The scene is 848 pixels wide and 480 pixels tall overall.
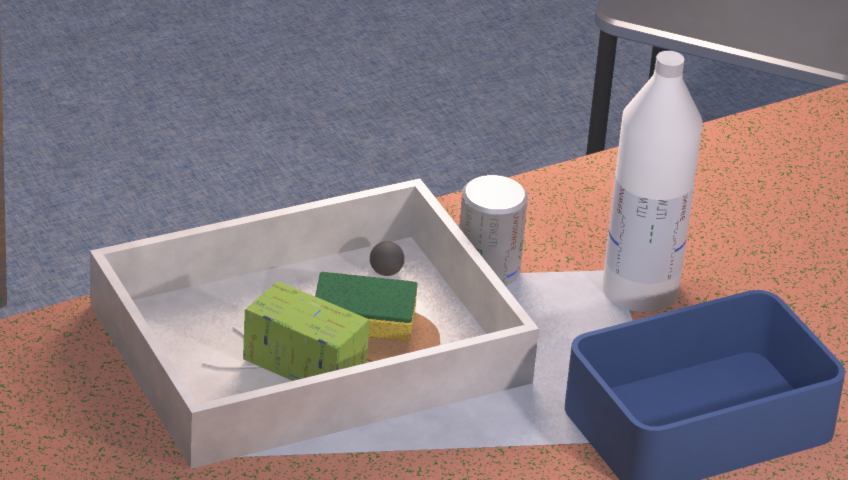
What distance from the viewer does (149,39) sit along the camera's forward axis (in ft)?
17.574

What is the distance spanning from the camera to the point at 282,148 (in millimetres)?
5106

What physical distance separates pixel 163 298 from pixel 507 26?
7.158 feet

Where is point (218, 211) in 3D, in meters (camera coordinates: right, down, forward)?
(-0.335, -0.046, 4.947)

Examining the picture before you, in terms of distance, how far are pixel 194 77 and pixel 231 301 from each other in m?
1.926

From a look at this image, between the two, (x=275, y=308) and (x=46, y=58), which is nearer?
(x=275, y=308)

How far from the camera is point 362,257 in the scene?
346.4cm

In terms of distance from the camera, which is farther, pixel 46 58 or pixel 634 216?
pixel 46 58

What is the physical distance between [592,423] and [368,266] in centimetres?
38.0

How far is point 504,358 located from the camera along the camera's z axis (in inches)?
128.35

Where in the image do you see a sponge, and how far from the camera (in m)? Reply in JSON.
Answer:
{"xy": [373, 301], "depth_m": 3.338}

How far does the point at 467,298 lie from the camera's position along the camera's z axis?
338.9 cm

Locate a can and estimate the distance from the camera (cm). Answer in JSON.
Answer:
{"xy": [496, 222], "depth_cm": 337.7}

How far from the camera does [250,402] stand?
313.3cm

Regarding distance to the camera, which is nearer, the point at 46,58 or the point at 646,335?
the point at 646,335

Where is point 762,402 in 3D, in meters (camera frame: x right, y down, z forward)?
(0.353, 0.169, 3.162)

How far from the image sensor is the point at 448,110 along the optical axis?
523.2cm

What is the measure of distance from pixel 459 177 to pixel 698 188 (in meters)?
1.470

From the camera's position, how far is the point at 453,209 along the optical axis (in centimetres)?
355.8
